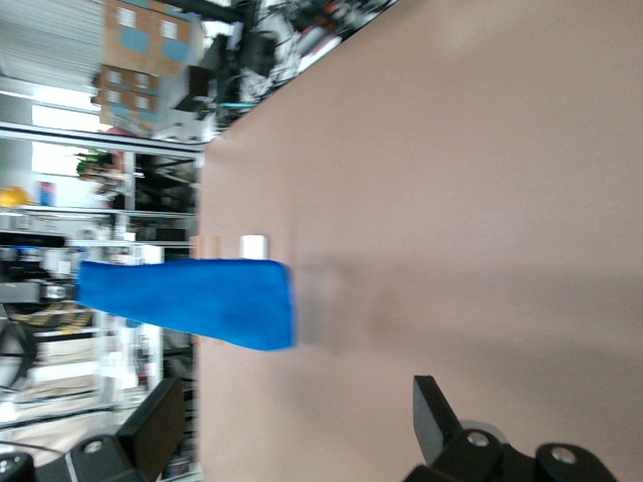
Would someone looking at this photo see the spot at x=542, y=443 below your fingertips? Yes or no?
Yes
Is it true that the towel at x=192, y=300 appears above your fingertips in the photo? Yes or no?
Yes
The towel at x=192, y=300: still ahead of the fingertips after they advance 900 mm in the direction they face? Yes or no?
No
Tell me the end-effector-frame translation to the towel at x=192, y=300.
177 mm to the left, 71 mm down, 398 mm forward
